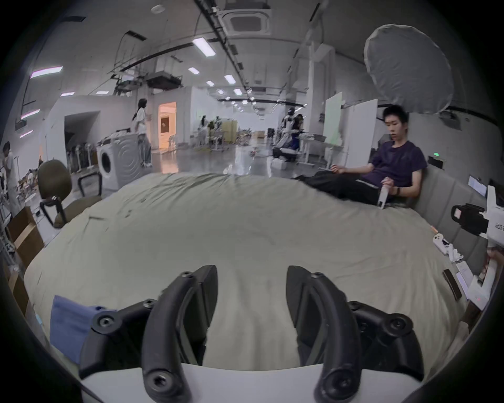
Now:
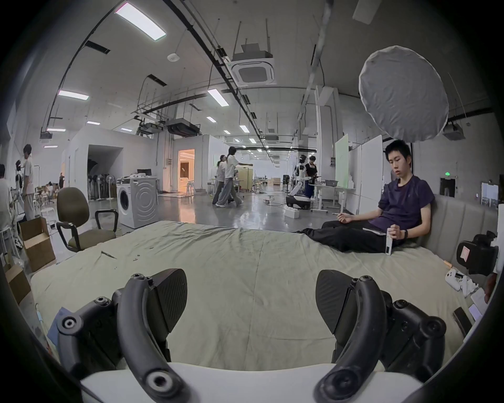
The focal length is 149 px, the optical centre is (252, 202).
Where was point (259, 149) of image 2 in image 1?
[244, 101]
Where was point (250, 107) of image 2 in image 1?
[238, 57]
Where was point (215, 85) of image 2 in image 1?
[202, 34]
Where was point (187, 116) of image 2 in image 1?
[168, 68]
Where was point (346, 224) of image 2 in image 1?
[339, 175]
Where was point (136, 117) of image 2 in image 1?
[113, 76]
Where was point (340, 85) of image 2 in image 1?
[339, 44]
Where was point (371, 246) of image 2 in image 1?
[365, 197]
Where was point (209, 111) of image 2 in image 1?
[192, 62]
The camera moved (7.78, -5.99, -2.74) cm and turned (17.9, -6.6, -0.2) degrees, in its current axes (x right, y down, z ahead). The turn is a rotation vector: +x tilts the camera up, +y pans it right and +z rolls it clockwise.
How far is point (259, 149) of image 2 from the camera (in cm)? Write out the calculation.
Same point in image 1: (244, 101)
Lens distortion: too large to triangulate
Depth by eye ≈ 721.9 cm
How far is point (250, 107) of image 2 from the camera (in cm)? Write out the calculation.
Same point in image 1: (238, 57)
Lens distortion: too large to triangulate
Depth by eye ≈ 672.1 cm
